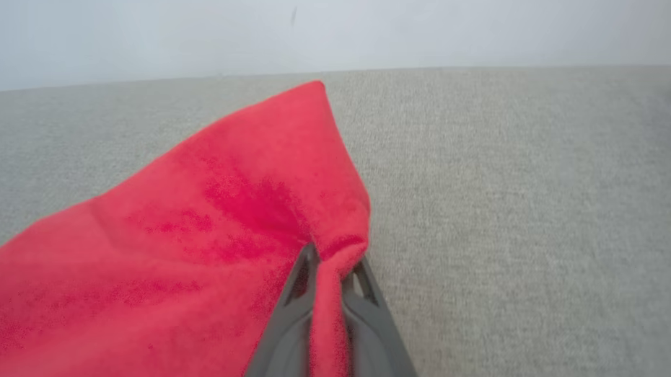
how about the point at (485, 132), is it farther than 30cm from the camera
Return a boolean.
False

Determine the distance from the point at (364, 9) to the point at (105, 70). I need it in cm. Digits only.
37.8

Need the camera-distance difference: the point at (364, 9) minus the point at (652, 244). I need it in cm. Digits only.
29.9

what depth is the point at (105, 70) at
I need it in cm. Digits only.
53.8

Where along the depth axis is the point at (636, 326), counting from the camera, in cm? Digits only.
11.6

